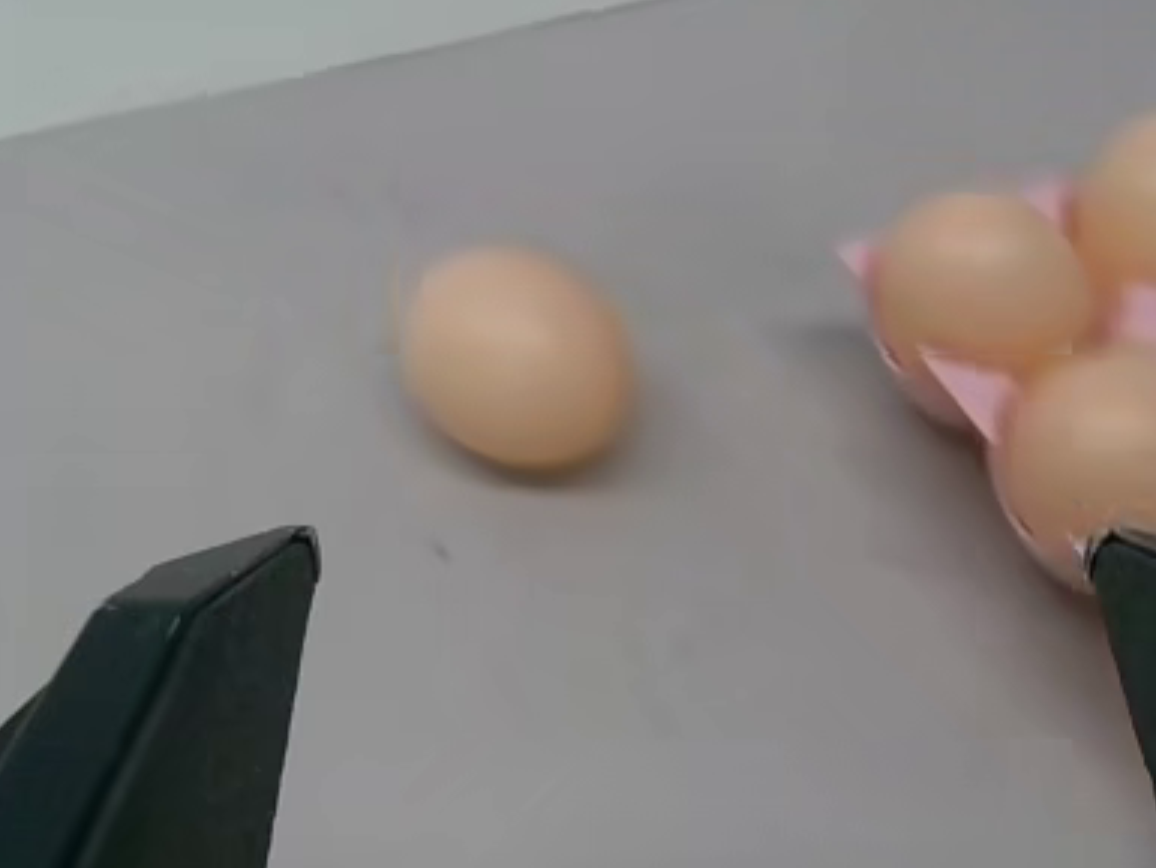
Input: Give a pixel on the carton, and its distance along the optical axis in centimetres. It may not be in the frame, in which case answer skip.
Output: (968, 394), 20.9 cm
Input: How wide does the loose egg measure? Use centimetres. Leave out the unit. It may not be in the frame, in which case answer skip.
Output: 4.2
